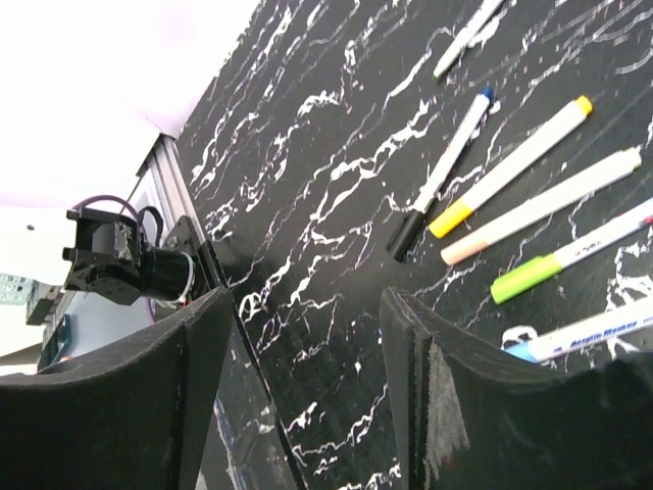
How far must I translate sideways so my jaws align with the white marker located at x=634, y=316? Right: 0.162 m
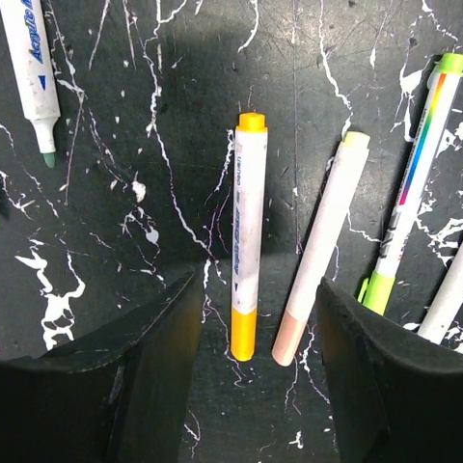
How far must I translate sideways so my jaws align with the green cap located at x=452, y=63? Right: 0.076 m
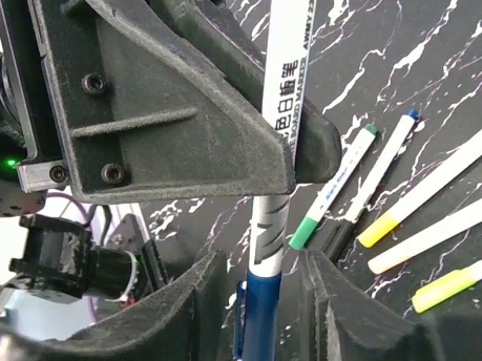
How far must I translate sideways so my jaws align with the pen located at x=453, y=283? Right: 0.115 m
